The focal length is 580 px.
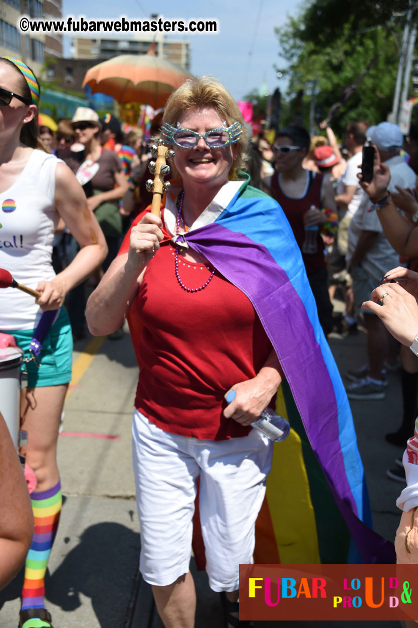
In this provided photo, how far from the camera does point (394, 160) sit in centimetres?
457

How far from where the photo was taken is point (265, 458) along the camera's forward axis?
218cm

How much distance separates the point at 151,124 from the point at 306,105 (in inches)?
1820

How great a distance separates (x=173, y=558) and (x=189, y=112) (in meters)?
1.57

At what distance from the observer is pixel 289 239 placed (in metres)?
2.14

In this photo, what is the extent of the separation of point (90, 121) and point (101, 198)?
75 centimetres

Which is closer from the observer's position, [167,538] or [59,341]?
[167,538]

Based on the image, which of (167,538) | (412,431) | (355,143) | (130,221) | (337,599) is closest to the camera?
(167,538)

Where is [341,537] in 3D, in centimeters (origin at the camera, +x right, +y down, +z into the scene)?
(53, 89, 232)

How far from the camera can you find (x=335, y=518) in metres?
2.32

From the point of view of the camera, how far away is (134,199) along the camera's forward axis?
18.7 feet

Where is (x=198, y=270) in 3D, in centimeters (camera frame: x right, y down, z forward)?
(-4, -15, 202)

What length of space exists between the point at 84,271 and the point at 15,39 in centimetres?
2494

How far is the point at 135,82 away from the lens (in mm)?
5941

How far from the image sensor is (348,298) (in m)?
6.55

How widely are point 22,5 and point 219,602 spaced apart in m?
11.0

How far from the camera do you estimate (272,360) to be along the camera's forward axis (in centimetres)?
209

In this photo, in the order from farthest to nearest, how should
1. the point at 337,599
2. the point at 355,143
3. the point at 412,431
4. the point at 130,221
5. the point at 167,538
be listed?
1. the point at 130,221
2. the point at 355,143
3. the point at 412,431
4. the point at 337,599
5. the point at 167,538

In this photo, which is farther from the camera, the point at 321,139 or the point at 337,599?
the point at 321,139

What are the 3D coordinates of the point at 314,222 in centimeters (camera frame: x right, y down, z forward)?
(72, -62, 398)

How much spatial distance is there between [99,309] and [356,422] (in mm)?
2951

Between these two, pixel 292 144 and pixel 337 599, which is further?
pixel 292 144

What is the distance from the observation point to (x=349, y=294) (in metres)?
6.51
